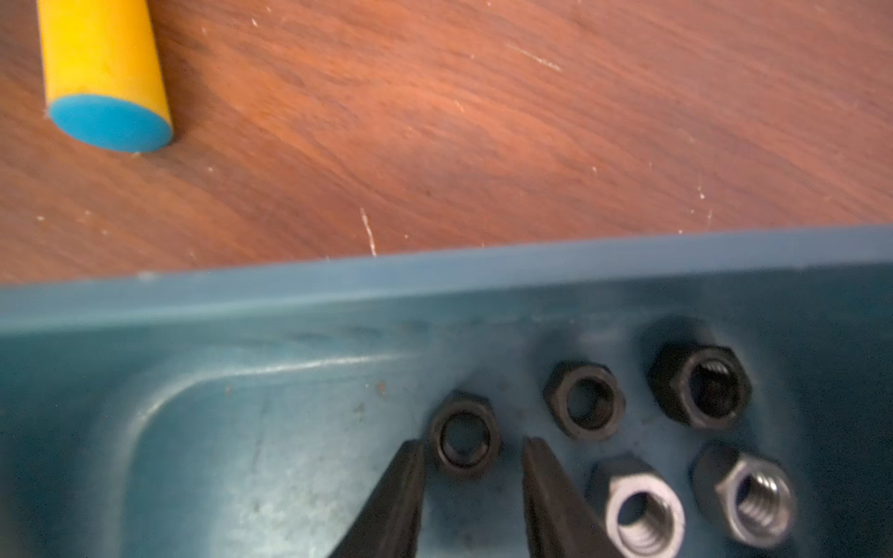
My fingers reach the shiny silver hexagonal nut located at <742, 487> once I move 86 mm to the right, 14 mm down and 2 mm forward.
